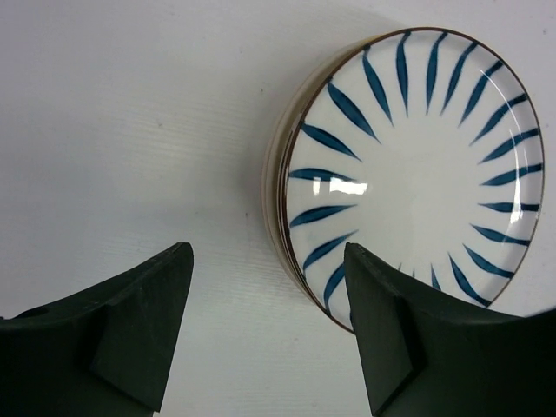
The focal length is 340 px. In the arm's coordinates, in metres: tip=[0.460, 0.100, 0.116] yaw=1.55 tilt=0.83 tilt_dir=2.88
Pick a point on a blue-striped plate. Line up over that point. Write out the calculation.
Blue-striped plate: at (415, 158)
Spot straight below the gripper: (236, 222)
Offset right in the image ≈ 0.109 m
Offset up in the image ≈ 0.044 m
Image right, in the arm's axes = (cos(yaw), sin(yaw)) = (cos(1.55), sin(1.55)) = (0.021, 1.000)
Image up, in the arm's axes = (-sin(yaw), cos(yaw)) = (-1.000, 0.021)
Move = offset right · image right + offset up · image up = 0.109 · (0.021, 1.000) + 0.044 · (-1.000, 0.021) = (-0.042, 0.110) m
New position = tip + move = (0.460, 0.100) + (-0.042, 0.110) = (0.418, 0.210) m
Distance to move = √((-0.042)² + 0.110²) = 0.118 m
Lined up before moving (within 0.02 m)? 0.118 ≥ 0.02, so no
